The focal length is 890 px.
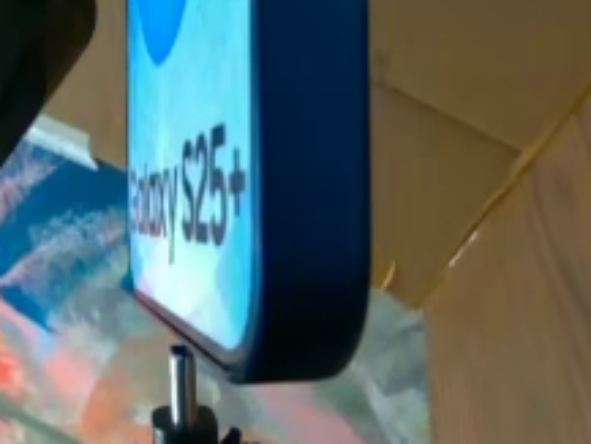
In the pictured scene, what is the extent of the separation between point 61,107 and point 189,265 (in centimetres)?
87.4

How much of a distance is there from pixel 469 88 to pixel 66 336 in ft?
1.873

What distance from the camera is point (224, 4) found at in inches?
2.43

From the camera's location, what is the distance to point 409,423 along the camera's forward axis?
1.097 metres

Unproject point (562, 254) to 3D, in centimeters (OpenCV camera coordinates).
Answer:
(21.2, 2.6, 75.5)

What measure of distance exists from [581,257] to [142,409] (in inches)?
24.69

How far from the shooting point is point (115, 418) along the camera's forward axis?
1148 mm

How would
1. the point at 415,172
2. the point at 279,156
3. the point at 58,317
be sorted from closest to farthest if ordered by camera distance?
1. the point at 279,156
2. the point at 415,172
3. the point at 58,317

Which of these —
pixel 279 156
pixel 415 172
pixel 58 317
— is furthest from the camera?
pixel 58 317

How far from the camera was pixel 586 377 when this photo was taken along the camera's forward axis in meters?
0.642

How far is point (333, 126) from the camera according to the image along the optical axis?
2.21 inches

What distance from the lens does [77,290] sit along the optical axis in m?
1.051

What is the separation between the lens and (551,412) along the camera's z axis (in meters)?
0.662

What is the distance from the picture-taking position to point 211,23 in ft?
0.217

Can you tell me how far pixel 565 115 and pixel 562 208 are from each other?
118 millimetres

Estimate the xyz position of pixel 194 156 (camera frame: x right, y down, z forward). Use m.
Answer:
(-0.008, -0.005, 0.073)

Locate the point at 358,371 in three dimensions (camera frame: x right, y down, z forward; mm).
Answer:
(70, 177, 1071)

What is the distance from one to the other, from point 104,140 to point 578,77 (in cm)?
46.6

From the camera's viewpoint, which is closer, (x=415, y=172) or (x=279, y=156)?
(x=279, y=156)

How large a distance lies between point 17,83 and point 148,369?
893 millimetres

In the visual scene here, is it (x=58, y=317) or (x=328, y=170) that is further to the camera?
(x=58, y=317)

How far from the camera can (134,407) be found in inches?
44.71
